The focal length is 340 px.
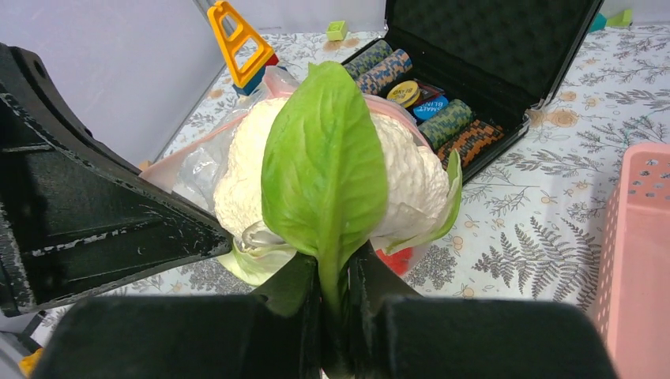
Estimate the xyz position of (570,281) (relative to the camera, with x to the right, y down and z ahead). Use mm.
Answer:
(230, 87, 334)

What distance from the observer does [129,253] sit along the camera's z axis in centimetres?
15.2

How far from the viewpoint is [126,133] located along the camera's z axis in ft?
2.202

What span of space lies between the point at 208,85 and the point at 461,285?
646 mm

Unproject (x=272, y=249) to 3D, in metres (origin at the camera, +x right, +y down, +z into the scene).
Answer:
(-0.025, 0.022, 0.130)

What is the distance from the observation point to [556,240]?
358 mm

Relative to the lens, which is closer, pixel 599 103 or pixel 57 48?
pixel 599 103

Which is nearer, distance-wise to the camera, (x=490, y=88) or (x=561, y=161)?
(x=561, y=161)

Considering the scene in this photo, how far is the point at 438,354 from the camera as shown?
31mm

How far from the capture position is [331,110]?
97 mm

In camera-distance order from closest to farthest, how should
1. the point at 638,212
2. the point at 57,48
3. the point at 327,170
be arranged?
the point at 327,170, the point at 638,212, the point at 57,48

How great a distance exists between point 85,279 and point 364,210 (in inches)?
5.01

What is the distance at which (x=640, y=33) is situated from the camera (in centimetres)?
46.0

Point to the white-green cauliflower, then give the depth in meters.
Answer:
(412,174), 0.119 meters

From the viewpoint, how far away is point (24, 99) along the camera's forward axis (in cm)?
12.0

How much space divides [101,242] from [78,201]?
0.019 metres

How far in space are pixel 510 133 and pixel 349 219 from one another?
1.222ft

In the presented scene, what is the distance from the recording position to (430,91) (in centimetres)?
49.1
